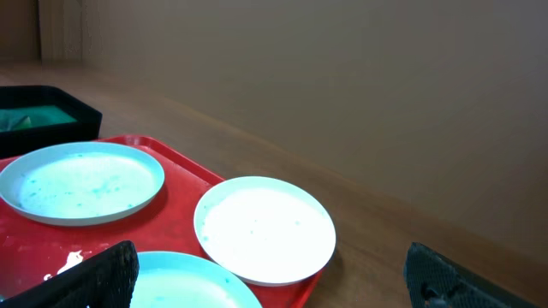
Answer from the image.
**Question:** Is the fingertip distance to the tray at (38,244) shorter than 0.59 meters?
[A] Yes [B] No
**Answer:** A

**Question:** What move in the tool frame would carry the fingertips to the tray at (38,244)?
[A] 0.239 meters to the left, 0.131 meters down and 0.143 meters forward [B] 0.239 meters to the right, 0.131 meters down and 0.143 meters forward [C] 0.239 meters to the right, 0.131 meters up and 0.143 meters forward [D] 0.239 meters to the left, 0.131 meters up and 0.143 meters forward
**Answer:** A

